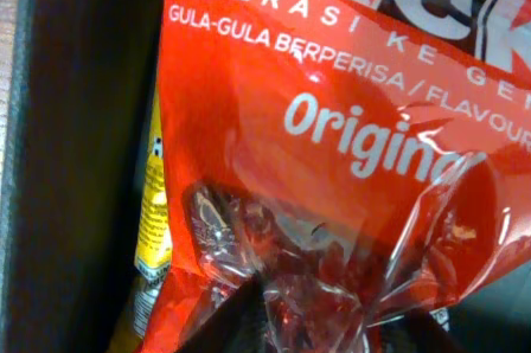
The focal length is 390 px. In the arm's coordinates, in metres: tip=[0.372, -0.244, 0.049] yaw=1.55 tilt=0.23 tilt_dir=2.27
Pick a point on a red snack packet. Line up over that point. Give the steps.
Red snack packet: at (427, 101)
Going straight down, the gripper lands at: (314, 301)
Offset right in the picture: about 0.017 m
Offset up in the picture: about 0.052 m
Picture right, in the arm's axes = (cos(yaw), sin(yaw)) = (cos(1.55), sin(1.55)) = (0.021, 1.000)
Picture up, in the arm's axes = (-sin(yaw), cos(yaw)) = (-1.000, 0.021)
Move = offset right * picture right + offset up * picture up = 0.017 * (0.021, 1.000) + 0.052 * (-1.000, 0.021) = (-0.052, 0.018) m
New position = tip + move = (0.372, -0.244) + (-0.052, 0.018) = (0.320, -0.226) m
Distance to move = sqrt((-0.052)^2 + 0.018^2) = 0.055 m
Already lined up (within 0.02 m)? 0.055 >= 0.02, so no
